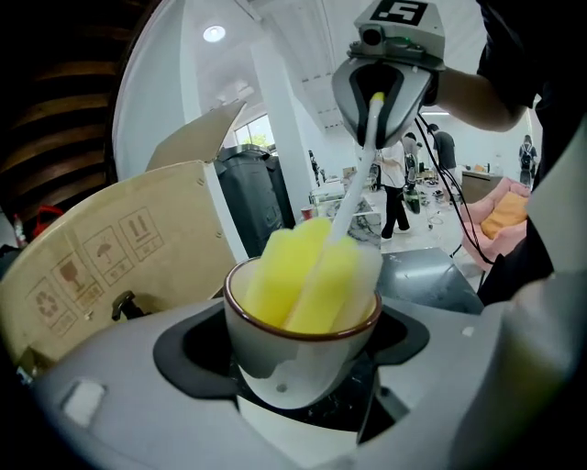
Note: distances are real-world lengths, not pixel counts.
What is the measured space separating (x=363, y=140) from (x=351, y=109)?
0.029 m

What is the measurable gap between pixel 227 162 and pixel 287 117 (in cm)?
71.8

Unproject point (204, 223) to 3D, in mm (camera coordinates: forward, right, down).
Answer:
(255, -187, -15)

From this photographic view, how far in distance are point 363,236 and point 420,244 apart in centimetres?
158.1

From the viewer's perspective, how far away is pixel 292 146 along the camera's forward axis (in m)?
1.066

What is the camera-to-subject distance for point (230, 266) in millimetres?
336

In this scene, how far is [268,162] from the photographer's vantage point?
128.1 centimetres

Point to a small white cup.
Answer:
[298, 343]

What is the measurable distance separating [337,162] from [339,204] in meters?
4.242

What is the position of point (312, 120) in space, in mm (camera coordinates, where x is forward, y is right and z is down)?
(3321, 507, -3150)

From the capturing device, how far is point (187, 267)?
0.219m

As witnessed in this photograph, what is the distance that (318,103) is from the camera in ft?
8.984

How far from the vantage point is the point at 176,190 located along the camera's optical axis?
0.191m

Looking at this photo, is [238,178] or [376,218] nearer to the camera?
[376,218]

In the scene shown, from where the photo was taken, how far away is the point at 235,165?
0.715 m

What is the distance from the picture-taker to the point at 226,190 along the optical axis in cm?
73.7

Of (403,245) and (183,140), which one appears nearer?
(183,140)

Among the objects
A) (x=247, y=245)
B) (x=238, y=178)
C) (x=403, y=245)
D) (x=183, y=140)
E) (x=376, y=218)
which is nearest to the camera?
(x=183, y=140)
